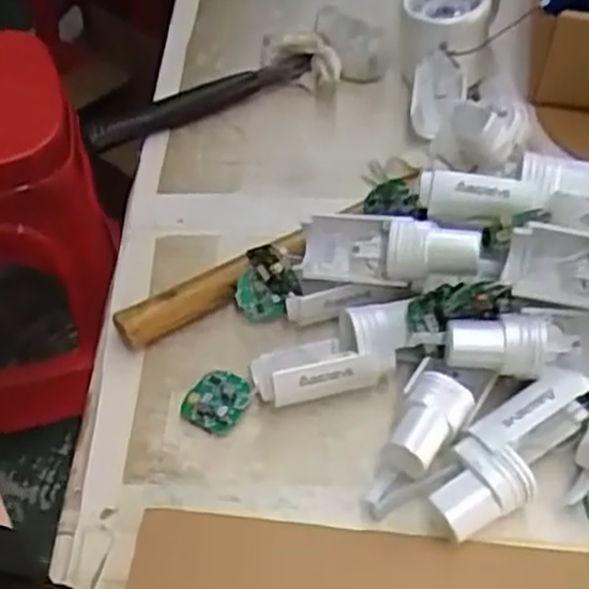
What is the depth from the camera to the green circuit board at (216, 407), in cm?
40.3
